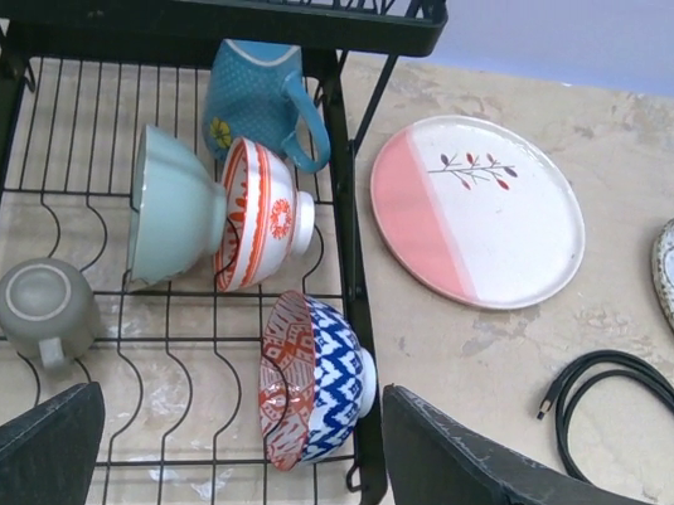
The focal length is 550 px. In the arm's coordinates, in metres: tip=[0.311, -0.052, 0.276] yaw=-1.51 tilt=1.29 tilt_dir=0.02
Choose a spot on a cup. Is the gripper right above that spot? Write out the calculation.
Cup: at (258, 101)
Where the gripper would land: (207, 501)
Error right in the image ~ 0.022 m
Error up in the image ~ 0.271 m
Image right, in the arm's axes = (cos(yaw), sin(yaw)) = (cos(-1.51), sin(-1.51)) = (0.061, -0.998)
Image up, in the arm's axes = (-sin(yaw), cos(yaw)) = (0.998, 0.061)
Move = error right * image right + error up * image up = 0.022 * (0.061, -0.998) + 0.271 * (0.998, 0.061) = (0.272, -0.005) m
New position = tip + move = (0.311, -0.052) + (0.272, -0.005) = (0.583, -0.057) m
Distance to move = sqrt(0.272**2 + (-0.005)**2) = 0.272 m
Lined up (within 0.02 m)? 0.272 >= 0.02, so no
